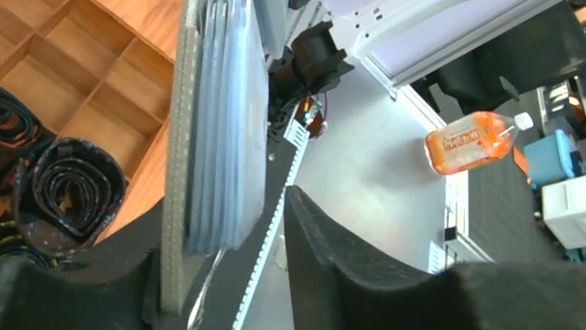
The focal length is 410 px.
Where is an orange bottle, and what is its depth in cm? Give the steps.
Position in the image: (469, 144)
Edge pixels: (471, 113), (487, 162)
Size in the image = sqrt((487 - 471)**2 + (162 - 113)**2) = 52 px
Real size ~ 10.2 cm
Distance = focal length * real size / size in the image = 410 * 10.2 / 52 = 80.4 cm
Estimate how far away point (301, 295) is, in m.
0.102
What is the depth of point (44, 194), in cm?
36.9
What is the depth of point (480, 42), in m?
0.805
